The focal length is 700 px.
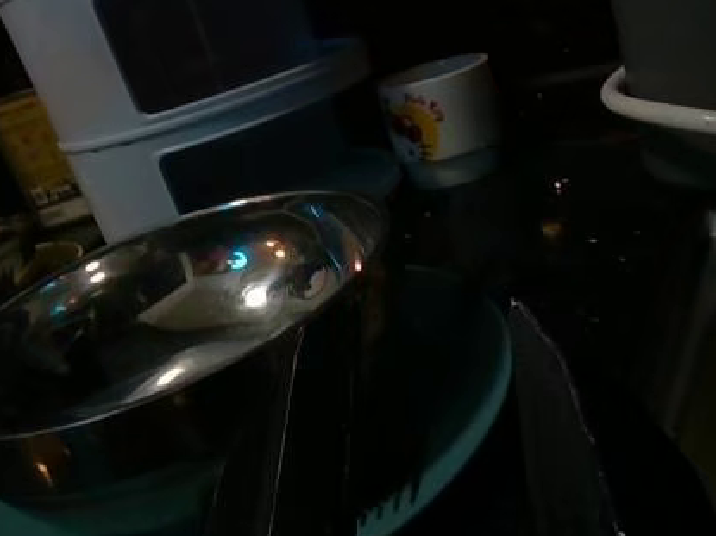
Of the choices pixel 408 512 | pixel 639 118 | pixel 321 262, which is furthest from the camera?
pixel 639 118

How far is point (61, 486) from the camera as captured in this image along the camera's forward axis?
194mm

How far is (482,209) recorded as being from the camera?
0.451 meters

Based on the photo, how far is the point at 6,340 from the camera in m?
0.273

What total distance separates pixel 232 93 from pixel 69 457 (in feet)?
0.946

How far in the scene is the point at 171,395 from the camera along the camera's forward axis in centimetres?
18.2

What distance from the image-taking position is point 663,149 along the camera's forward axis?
15.46 inches

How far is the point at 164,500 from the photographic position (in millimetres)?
201

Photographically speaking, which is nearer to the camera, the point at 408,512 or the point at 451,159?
the point at 408,512

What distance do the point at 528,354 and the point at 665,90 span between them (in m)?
0.331

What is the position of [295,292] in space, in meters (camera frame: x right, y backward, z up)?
(-0.025, -0.276, -0.009)

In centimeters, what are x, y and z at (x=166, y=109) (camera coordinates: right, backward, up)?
(-12.3, -44.3, 10.2)

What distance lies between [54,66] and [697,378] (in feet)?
1.333

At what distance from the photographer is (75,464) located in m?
0.189

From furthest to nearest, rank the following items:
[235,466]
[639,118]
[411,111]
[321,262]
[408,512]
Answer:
[411,111] > [639,118] > [321,262] > [408,512] > [235,466]

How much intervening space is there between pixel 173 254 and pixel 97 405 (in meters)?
0.072

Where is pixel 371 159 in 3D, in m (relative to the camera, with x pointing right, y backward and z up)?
(0.011, -0.556, 0.088)

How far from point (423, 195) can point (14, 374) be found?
313 mm

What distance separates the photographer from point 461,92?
47.9cm

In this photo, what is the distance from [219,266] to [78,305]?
0.196 ft

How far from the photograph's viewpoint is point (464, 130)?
48.8 cm

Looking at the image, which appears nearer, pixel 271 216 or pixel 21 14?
pixel 271 216
